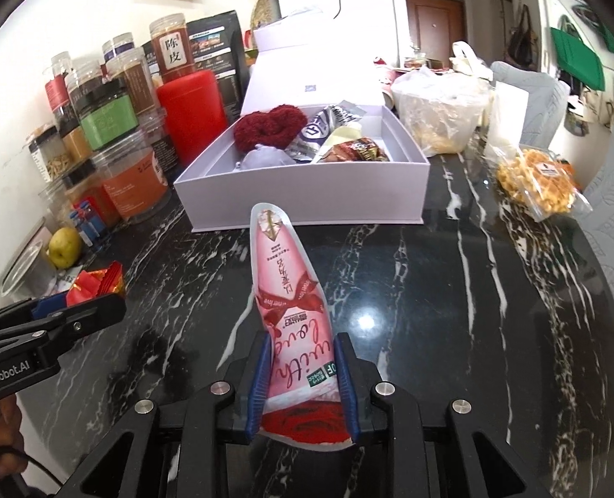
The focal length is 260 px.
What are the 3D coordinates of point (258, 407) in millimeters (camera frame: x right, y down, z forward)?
(-16, 52, 73)

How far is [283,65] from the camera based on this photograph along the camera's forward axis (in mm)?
391

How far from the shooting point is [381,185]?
0.635ft

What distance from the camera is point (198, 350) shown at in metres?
0.150

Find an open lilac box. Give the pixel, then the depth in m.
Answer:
(308, 195), 0.207 m

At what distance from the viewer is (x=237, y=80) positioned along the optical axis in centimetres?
39.8

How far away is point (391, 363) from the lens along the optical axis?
0.426ft

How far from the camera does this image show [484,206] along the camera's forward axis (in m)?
0.225

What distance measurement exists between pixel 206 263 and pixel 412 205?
0.181 metres

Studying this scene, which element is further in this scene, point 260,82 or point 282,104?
point 260,82

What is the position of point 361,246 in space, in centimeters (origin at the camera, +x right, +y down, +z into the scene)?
(4.3, -0.2, 20.1)

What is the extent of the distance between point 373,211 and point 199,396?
0.618ft

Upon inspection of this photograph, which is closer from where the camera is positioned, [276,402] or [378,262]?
[276,402]

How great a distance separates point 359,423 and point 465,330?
11.3 cm

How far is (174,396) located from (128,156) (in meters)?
0.260

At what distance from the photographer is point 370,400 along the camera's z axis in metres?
0.070

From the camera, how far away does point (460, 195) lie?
242 mm

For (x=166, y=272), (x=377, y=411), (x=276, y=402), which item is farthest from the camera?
(x=166, y=272)
